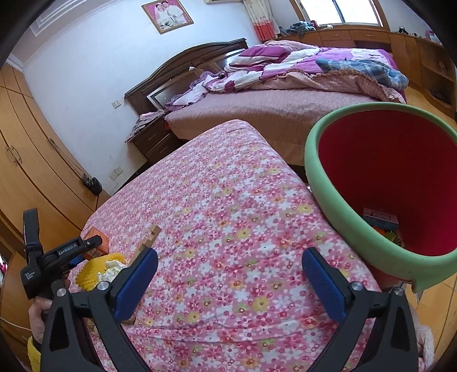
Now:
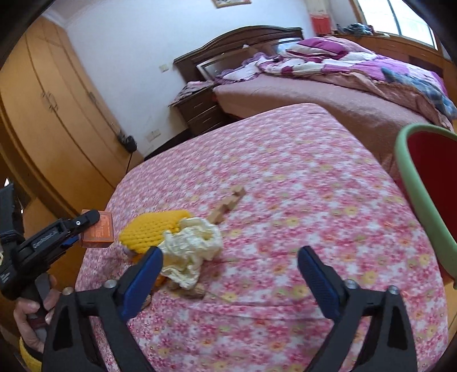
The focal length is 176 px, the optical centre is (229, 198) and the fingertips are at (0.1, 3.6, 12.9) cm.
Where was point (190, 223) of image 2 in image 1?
[111, 265]
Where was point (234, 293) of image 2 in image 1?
[151, 319]
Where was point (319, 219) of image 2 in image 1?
[212, 248]
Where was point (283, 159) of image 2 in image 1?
[193, 190]
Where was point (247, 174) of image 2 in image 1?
[164, 211]
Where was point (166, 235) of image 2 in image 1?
[98, 275]
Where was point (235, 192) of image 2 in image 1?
[151, 231]
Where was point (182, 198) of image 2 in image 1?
[120, 240]
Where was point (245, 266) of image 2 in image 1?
[156, 296]
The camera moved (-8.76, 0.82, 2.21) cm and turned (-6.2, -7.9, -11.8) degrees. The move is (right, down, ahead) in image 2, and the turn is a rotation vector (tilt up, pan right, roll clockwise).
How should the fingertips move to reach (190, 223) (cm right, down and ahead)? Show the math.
In image 1: (111, 265)
Lens distortion: too large to triangulate
Depth ≈ 15.8 cm
Right of the camera = (x - centre x) × depth / focal length = (190 - 229) × 15.8 / 176 = -3.5 cm
Down from the camera = (y - centre y) × depth / focal length = (223 - 198) × 15.8 / 176 = 2.2 cm
Offset = (right, down, depth) - fingertips = (-3.5, 2.2, 15.8) - (0.1, 3.6, 12.9) = (-3.6, -1.4, 2.9) cm
Between the fingers? no
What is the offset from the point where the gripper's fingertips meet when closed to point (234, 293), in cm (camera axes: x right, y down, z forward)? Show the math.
In image 1: (151, 319)
Lens distortion: too large to triangulate
Depth ≈ 13.9 cm
Right of the camera ≈ 0.4 cm
Down from the camera ≈ 8.4 cm
Offset = (right, down, depth) - fingertips = (0.4, 8.4, 13.9) - (0.1, 3.6, 12.9) = (0.3, 4.8, 1.0) cm
Between the fingers? no
